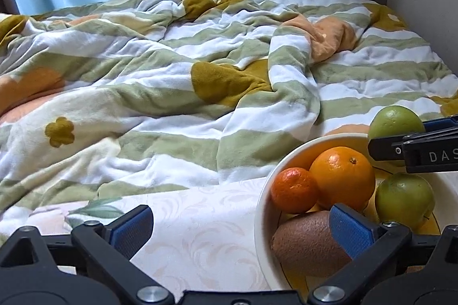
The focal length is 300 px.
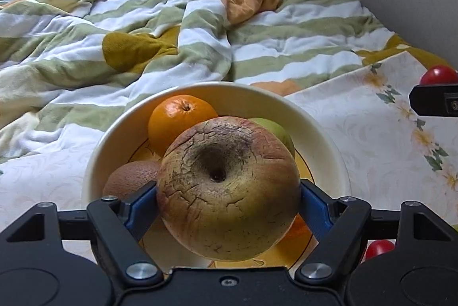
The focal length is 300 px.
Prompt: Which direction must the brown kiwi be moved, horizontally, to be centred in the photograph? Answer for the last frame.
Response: Right.

